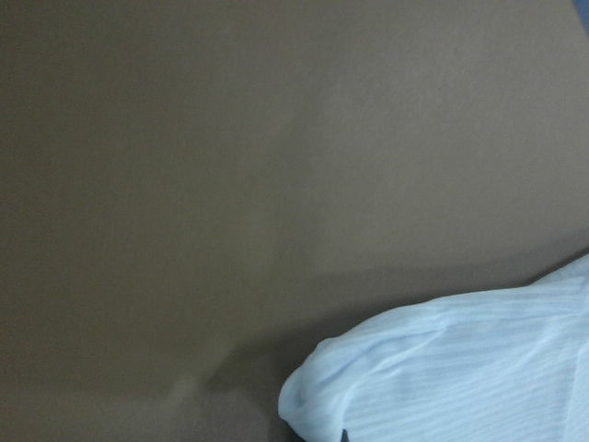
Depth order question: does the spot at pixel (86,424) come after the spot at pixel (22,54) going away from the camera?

yes

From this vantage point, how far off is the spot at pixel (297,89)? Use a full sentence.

The depth at the spot at pixel (297,89) is 14.5 cm.

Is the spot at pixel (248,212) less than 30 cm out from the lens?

yes

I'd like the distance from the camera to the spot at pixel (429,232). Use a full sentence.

As far as I can tell, the spot at pixel (429,232) is 17.9 cm from the camera.

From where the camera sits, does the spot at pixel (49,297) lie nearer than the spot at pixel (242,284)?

yes

